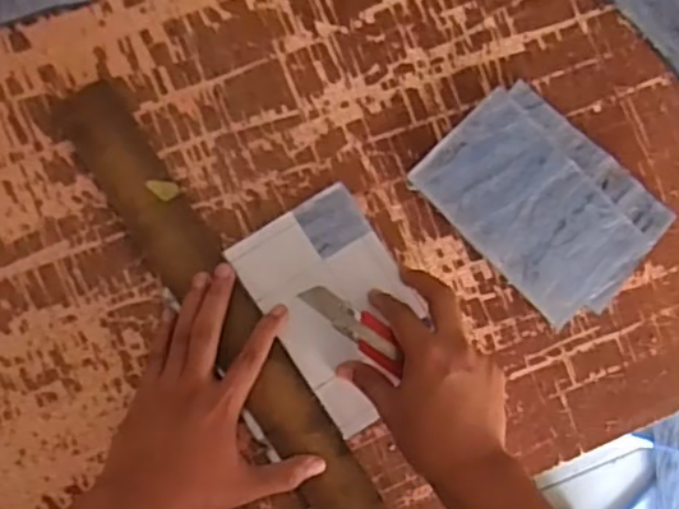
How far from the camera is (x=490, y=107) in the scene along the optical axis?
60.2 cm

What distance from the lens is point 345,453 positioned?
1.809 ft

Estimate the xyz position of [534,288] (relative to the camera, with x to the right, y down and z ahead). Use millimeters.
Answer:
(156, 29, 568)

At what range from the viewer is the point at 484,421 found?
47.9 cm

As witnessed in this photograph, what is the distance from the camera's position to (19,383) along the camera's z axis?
1.893 feet

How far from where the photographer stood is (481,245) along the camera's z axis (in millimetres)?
578

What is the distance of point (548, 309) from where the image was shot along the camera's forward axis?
0.57m

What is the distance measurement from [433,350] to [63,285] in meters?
0.29

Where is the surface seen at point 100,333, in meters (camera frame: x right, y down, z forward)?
(-0.177, 0.064, 0.583)

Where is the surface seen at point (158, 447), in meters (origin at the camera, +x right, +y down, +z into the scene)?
(-0.119, 0.133, 0.505)

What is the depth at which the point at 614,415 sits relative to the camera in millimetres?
566

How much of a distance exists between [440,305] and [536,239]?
0.11 m

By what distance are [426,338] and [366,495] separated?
0.14 metres

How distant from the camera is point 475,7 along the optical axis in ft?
2.06

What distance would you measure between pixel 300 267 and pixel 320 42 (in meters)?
0.18

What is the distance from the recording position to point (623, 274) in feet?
1.89

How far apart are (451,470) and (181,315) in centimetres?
23.3

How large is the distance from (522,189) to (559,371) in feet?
0.49
